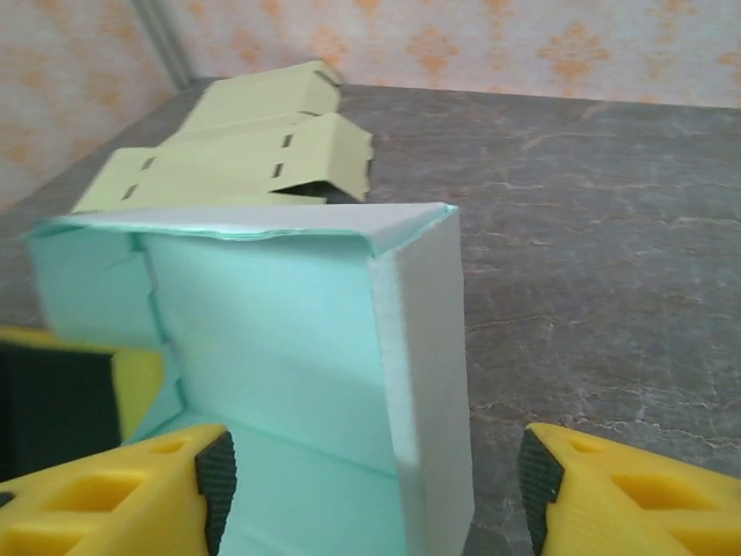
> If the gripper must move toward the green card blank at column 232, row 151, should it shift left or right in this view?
left
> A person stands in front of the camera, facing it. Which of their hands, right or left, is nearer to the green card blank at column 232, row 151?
right
